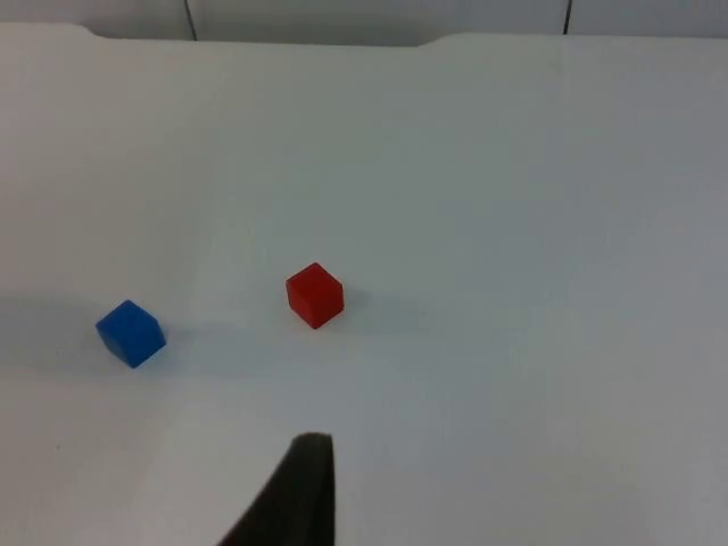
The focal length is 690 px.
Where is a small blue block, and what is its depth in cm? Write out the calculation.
Location: (132, 333)
Edges: (112, 309), (150, 357)
Apparent size = sqrt((150 - 112)^2 + (357 - 309)^2) = 61 px
Physical size ≈ 4.2 cm
Distance from the camera = focal length * physical size / apparent size = 690 * 4.2 / 61 = 47.5 cm
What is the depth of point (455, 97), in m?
0.673
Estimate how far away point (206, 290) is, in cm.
52.6
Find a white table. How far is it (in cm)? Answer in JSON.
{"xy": [511, 228], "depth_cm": 55.4}
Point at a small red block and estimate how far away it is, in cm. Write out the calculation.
Location: (314, 294)
Edges: (299, 270), (331, 319)
Apparent size = sqrt((331 - 299)^2 + (319 - 270)^2) = 59 px
Physical size ≈ 4.2 cm
Distance from the camera = focal length * physical size / apparent size = 690 * 4.2 / 59 = 49.1 cm
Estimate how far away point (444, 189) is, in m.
0.588
